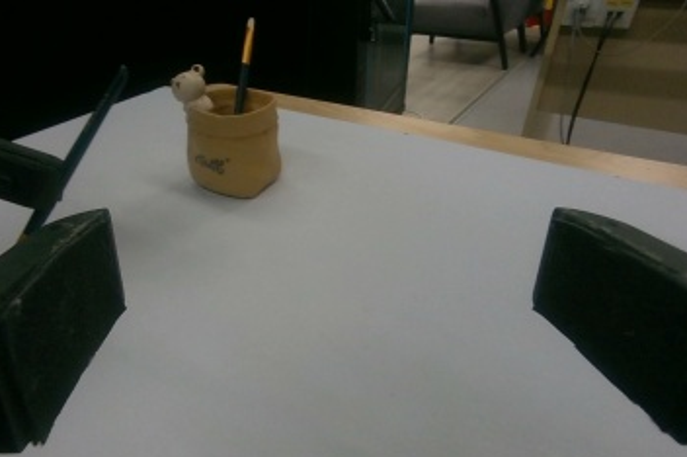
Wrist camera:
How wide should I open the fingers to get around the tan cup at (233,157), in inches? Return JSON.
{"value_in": 3.0}
